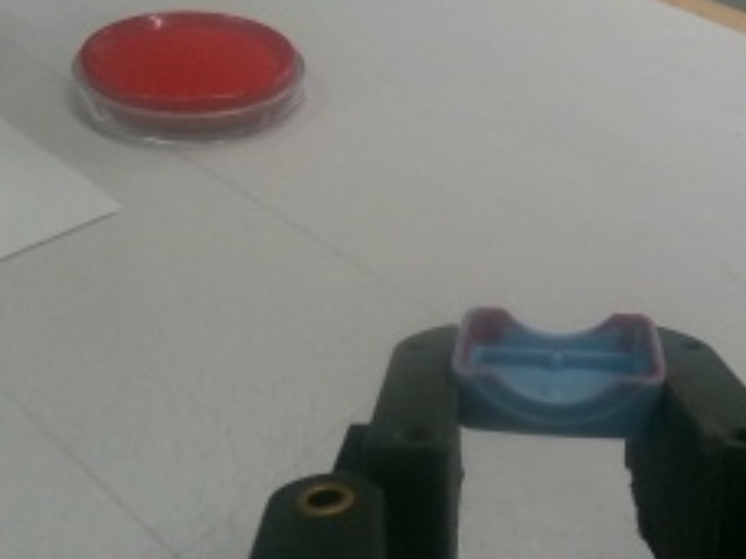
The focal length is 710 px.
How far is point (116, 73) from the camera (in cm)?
24.7
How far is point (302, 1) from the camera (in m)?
0.342
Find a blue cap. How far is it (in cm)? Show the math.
Position in the image: (551, 377)
Edges: (556, 432), (560, 334)
Apparent size = √((560 − 556)² + (432 − 334)²) = 98 px
Real size ≈ 1.2 cm
Depth = focal length × real size ÷ apparent size = 710 × 1.2 ÷ 98 = 8.7 cm
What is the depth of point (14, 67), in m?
0.265
